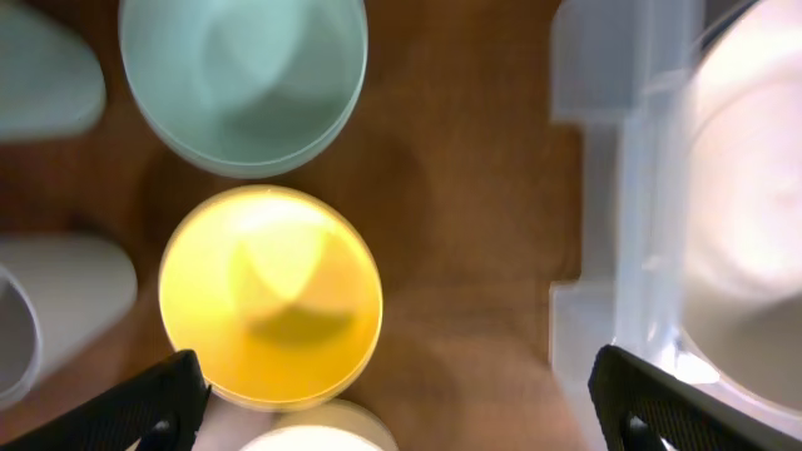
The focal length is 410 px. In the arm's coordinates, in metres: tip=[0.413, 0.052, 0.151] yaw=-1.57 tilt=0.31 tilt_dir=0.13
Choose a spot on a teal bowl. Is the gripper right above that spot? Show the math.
Teal bowl: at (244, 75)
Going straight down, the gripper lands at: (411, 241)
Error right in the picture: about -0.099 m
Error up in the picture: about 0.098 m
Picture right, in the arm's axes = (cos(yaw), sin(yaw)) = (cos(-1.57), sin(-1.57)) = (0.001, -1.000)
Picture up, in the arm's axes = (-sin(yaw), cos(yaw)) = (1.000, 0.001)
Move = error right * picture right + error up * picture up = -0.099 * (0.001, -1.000) + 0.098 * (1.000, 0.001) = (0.098, 0.099) m
New position = tip + move = (0.413, 0.052) + (0.098, 0.099) = (0.511, 0.151) m
Length of the move = sqrt(0.098^2 + 0.099^2) = 0.139 m
Lined up (within 0.02 m)? 0.139 >= 0.02, so no
